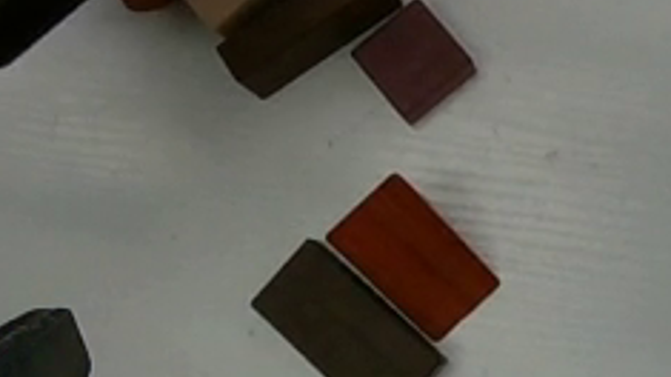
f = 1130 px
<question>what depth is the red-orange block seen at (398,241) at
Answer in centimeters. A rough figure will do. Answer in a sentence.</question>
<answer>In camera coordinates, the red-orange block seen at (398,241) has a depth of 35 cm.</answer>
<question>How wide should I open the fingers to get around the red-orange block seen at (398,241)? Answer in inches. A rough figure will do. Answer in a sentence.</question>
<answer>To grasp the red-orange block seen at (398,241), the gripper must open about 1 in.</answer>
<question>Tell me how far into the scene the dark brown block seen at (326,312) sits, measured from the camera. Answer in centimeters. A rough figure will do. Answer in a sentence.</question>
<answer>The camera sees the dark brown block seen at (326,312) at a depth of 36 cm.</answer>
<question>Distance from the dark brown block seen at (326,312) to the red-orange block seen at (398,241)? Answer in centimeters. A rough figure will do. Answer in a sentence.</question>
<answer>The segment joining the red-orange block seen at (398,241) and the dark brown block seen at (326,312) has a length of 3 cm.</answer>
